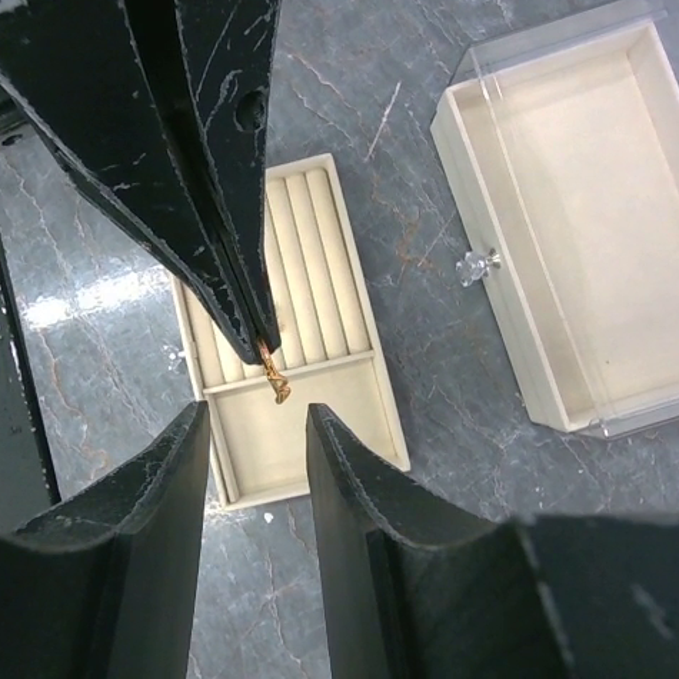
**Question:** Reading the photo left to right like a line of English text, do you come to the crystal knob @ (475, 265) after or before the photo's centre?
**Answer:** after

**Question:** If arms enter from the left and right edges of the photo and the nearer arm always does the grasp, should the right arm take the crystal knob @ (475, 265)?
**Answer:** yes

